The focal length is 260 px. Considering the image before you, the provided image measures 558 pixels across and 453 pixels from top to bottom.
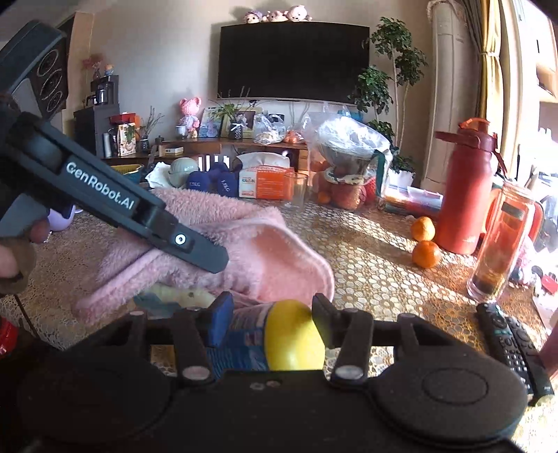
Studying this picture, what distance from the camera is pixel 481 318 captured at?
247mm

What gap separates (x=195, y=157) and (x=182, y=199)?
80.57 inches

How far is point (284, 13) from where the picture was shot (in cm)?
149.4

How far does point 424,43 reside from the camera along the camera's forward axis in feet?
4.031

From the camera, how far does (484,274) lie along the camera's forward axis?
28.4cm

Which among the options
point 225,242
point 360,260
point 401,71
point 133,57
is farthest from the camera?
point 133,57

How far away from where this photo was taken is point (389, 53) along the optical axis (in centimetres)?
135.0

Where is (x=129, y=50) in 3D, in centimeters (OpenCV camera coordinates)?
(-152.5, -198.9, 190.6)

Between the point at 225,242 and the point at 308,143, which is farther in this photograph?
the point at 308,143

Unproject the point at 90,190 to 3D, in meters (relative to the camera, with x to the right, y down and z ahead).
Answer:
(-0.071, -0.018, 0.081)

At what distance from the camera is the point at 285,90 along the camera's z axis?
1771 millimetres

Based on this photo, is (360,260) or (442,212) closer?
(360,260)

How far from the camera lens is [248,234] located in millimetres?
169

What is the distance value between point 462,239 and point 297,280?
0.408 metres

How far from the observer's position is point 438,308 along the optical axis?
285mm

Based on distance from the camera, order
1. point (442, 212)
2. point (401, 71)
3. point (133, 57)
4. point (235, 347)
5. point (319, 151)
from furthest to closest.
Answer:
point (133, 57)
point (401, 71)
point (319, 151)
point (442, 212)
point (235, 347)

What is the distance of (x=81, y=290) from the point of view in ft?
0.925

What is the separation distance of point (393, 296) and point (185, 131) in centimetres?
219.1

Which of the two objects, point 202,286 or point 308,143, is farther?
point 308,143

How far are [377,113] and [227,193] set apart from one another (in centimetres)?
155.0

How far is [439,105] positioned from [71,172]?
6.282 ft

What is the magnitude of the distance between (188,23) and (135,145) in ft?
4.353

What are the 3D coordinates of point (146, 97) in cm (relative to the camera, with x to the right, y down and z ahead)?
(-128.3, -141.1, 212.5)
